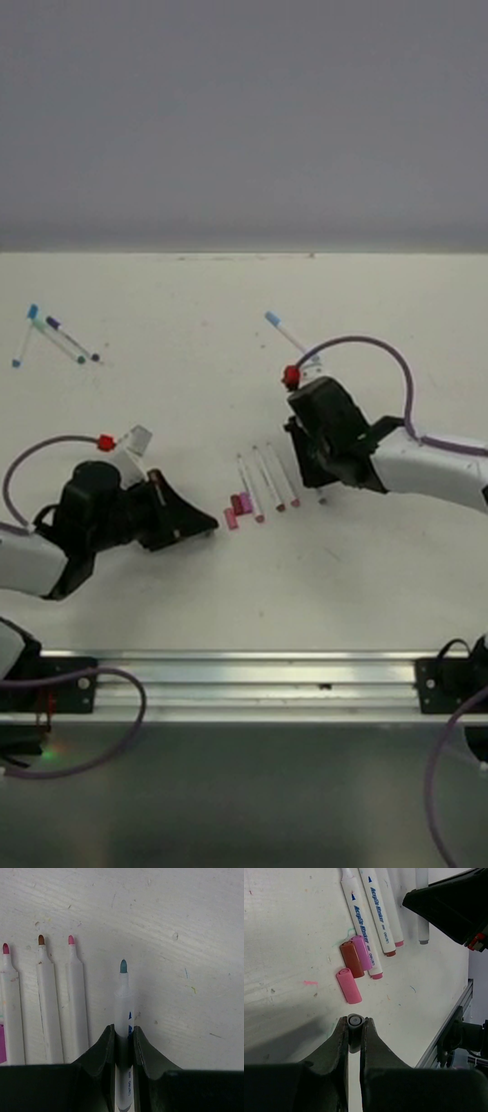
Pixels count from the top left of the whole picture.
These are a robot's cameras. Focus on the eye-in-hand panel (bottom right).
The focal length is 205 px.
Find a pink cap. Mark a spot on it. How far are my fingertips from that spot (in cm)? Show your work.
Where the fingertips would meet: pixel (361, 1021), depth ≈ 14.8 cm
Pink cap: pixel (349, 986), depth ≈ 16.8 cm
Forward = object depth − fingertip depth = 16.8 − 14.8 = 2.0 cm
Right of the fingertips ≈ -1.1 cm
Down from the fingertips ≈ -2.5 cm
Straight-line distance = √(forward² + right² + down²) = √(2.0² + (-1.1)² + (-2.5)²) = 3.4 cm
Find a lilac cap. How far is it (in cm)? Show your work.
Location: (361, 949)
Edges: (355, 936), (369, 969)
Span in the image = √((369 − 355)² + (969 − 936)²) = 36 px
Actual span ≈ 3.2 cm
Depth = focal length × actual span ÷ span in the image = 205 × 3.2 ÷ 36 = 18.2 cm
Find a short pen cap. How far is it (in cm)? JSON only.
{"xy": [355, 1021], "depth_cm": 12.9}
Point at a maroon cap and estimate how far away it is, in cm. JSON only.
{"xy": [352, 960], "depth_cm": 16.8}
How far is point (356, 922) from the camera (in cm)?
17.3
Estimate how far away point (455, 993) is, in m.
0.530
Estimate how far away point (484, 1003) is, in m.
0.720
